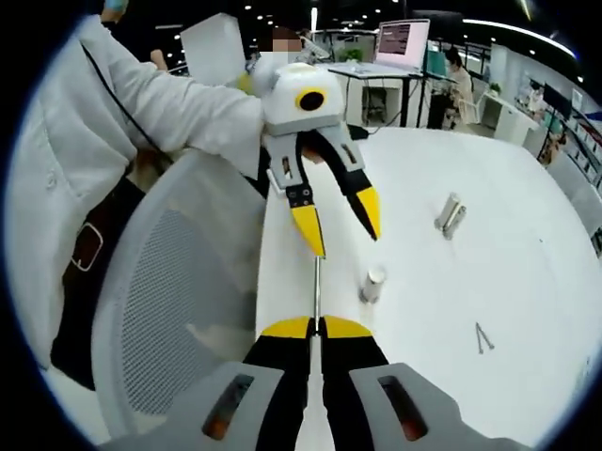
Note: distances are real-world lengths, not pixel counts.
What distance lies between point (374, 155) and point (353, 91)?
5.364 ft

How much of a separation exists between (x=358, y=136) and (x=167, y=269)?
49.8 cm

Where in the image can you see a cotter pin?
[317, 283]

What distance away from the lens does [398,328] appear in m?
0.20

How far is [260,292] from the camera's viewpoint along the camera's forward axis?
246 mm

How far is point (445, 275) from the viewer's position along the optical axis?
22.4 cm

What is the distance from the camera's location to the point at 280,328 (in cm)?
8.7

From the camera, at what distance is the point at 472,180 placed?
340 mm

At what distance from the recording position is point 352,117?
1.74 metres

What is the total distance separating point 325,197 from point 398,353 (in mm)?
269

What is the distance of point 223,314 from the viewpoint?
234mm

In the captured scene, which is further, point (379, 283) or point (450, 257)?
point (450, 257)

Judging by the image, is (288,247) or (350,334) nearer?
(350,334)

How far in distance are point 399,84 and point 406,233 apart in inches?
77.51

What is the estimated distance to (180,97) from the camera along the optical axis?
188 mm

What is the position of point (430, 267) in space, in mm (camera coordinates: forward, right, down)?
(237, 166, 53)

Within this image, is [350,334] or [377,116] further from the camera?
[377,116]

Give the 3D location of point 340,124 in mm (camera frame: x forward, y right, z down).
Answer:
(190, 32, -112)
